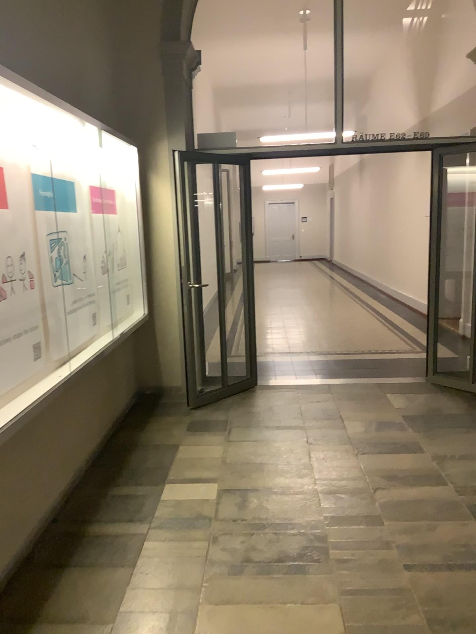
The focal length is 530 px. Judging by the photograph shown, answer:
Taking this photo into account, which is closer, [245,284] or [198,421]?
[198,421]

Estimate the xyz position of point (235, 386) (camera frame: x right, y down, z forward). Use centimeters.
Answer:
(-1, 71, 489)

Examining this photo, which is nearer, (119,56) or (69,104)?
(69,104)

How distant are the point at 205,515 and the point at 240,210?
2.77 m

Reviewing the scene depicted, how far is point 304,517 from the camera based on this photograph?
2775 millimetres

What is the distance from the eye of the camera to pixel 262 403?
14.8 ft

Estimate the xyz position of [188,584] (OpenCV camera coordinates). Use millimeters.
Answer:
(-211, 1195, 2301)

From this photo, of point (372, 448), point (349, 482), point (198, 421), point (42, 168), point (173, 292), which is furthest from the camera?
point (173, 292)

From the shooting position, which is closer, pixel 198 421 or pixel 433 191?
pixel 198 421

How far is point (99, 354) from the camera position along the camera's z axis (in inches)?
136

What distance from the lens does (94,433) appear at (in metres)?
3.62

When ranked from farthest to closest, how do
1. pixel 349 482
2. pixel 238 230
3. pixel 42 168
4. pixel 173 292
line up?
pixel 238 230
pixel 173 292
pixel 349 482
pixel 42 168

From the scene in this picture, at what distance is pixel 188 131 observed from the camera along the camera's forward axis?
4.58 meters

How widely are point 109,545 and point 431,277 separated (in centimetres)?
349

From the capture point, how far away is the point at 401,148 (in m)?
4.64

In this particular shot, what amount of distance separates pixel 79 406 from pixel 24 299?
0.98 m

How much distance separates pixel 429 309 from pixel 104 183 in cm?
299

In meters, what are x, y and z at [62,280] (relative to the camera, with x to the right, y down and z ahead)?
(-0.99, -0.17, 2.98)

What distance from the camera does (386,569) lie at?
235 cm

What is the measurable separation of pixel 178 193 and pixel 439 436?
2.66 meters

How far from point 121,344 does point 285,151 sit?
7.45 feet

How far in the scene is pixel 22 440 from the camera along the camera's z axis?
2.52 metres

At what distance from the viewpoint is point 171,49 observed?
4.37 meters
